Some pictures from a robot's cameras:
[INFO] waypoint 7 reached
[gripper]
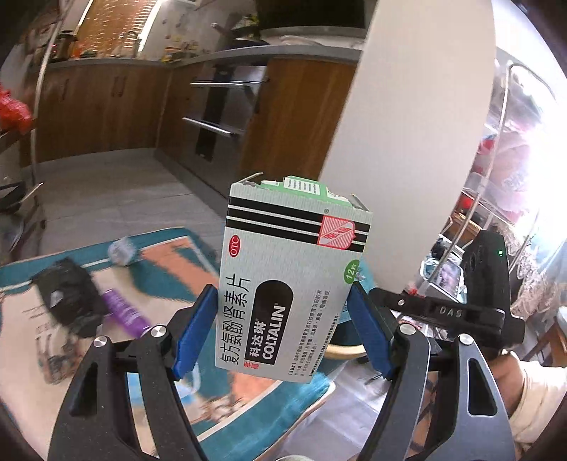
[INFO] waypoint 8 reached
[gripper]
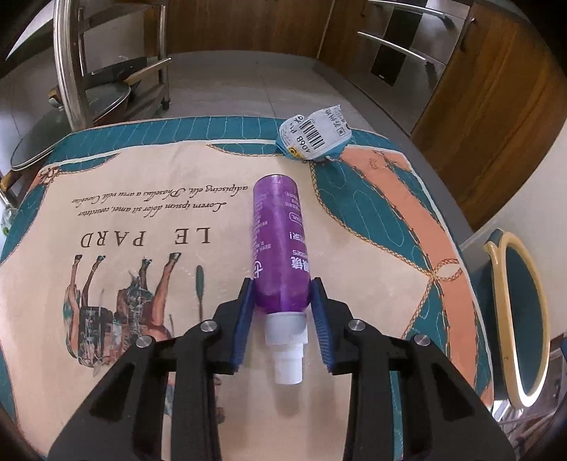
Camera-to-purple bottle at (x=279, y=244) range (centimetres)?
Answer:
11.4 cm.
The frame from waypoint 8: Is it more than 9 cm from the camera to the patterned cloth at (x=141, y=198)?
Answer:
Yes.
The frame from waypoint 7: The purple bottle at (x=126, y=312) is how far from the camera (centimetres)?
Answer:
21.6 cm.
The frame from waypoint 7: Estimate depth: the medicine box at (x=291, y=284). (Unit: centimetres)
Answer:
10.5 cm.
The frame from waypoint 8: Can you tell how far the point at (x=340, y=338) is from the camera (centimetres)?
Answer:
7.2 cm.
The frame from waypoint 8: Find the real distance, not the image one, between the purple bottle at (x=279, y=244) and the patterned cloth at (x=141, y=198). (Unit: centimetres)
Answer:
12.1 cm.
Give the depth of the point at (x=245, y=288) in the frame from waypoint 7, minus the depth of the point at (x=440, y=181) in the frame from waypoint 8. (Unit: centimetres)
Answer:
-41.9 cm.
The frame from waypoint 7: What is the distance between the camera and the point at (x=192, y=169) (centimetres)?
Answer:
111.1 cm.
